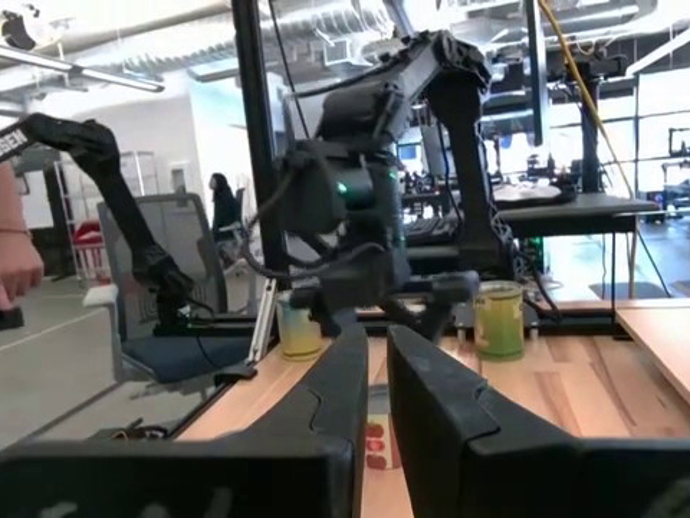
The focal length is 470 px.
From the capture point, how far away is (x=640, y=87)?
4.319 metres

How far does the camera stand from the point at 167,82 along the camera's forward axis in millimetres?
3942

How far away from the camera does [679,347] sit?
527 millimetres

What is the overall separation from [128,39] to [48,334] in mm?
2536

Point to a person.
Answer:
(7,262)

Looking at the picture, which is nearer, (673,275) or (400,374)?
(400,374)

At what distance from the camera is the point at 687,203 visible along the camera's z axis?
13.963 feet

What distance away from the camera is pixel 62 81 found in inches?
155.13

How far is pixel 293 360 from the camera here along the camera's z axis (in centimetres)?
71.8

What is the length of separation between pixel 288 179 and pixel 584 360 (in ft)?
1.573

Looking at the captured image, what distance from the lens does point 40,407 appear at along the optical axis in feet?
8.201

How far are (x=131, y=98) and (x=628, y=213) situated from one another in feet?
13.176

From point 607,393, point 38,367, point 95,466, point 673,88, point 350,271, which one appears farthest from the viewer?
point 673,88

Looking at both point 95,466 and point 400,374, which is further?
point 400,374

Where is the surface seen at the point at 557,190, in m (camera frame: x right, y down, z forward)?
(0.555, -0.179, 1.235)

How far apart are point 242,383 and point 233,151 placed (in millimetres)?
3858

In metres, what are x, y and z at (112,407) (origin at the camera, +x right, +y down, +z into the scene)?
(-1.217, 0.780, 2.410)

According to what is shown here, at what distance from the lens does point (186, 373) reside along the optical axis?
1.558 metres
